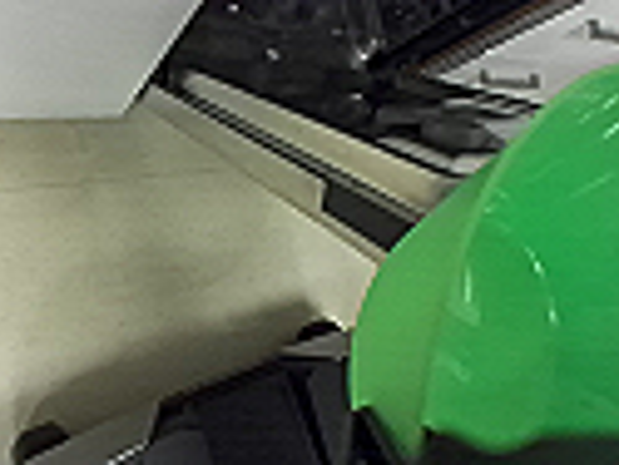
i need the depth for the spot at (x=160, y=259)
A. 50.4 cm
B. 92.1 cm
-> B
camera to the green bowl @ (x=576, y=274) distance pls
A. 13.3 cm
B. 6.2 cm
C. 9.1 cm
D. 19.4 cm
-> D
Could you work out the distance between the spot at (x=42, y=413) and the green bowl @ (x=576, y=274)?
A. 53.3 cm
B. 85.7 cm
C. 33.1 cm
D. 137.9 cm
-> B
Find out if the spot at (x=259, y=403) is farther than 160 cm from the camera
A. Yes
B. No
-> B
